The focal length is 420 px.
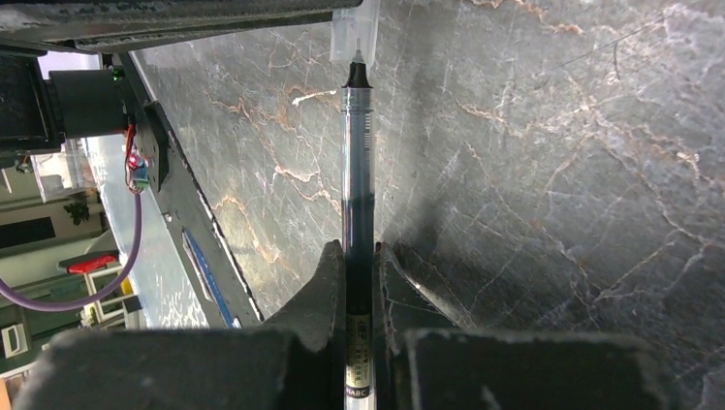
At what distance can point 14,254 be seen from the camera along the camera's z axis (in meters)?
5.233

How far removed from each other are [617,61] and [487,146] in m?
0.036

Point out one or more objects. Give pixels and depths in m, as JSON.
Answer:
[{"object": "pen", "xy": [356, 184], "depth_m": 0.119}]

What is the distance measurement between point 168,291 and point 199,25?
466 millimetres

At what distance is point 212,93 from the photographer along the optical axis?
0.257 meters

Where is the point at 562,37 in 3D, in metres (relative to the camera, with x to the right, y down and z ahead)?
(0.043, -0.036, 0.088)

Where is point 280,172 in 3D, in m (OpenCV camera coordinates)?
(-0.040, -0.016, 0.206)

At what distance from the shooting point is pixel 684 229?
0.255 ft

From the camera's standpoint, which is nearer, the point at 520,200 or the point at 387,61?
the point at 520,200

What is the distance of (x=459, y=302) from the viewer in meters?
0.129

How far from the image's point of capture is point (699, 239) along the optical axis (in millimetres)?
76

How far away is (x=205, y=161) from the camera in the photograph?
29.6 centimetres

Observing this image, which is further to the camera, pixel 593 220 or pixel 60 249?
pixel 60 249

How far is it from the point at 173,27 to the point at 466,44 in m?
0.074

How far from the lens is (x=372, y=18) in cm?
12.0

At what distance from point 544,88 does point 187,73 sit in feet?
0.850

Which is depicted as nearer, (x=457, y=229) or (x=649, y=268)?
(x=649, y=268)

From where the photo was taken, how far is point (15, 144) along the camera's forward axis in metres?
0.342
